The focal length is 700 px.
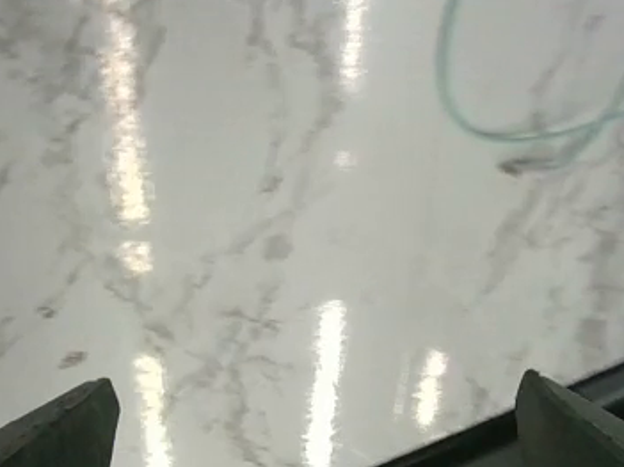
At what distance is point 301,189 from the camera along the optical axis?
28.7cm

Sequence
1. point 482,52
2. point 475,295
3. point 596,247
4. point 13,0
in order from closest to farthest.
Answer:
point 13,0 < point 482,52 < point 475,295 < point 596,247

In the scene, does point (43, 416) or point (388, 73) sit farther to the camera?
point (388, 73)

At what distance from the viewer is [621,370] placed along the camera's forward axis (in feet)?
1.737

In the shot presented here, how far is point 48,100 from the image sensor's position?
0.222 m

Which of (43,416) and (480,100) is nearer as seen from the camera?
(43,416)

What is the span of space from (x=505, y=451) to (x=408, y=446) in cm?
10.4

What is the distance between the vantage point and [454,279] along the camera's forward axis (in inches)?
14.33

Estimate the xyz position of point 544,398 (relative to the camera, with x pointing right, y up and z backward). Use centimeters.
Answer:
(4.4, -3.1, -12.7)

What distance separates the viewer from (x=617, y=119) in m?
0.373

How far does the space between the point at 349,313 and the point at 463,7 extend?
14.3 centimetres

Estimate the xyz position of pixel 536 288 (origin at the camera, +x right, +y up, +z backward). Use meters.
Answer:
(0.132, -0.033, -0.406)

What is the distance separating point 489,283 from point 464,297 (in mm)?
18

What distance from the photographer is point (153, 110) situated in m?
0.241

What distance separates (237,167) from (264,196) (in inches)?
0.72

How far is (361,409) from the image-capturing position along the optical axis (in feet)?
1.230

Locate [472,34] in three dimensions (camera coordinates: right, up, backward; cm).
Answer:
(6.6, 8.2, -29.7)

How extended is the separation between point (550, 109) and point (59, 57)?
0.750 feet

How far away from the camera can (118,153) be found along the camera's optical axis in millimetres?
241

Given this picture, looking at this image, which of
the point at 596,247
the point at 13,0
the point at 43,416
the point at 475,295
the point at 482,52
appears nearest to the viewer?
the point at 43,416

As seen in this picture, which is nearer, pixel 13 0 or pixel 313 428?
pixel 13 0

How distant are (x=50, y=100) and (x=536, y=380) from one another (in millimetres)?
168

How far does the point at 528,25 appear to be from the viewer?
311 mm
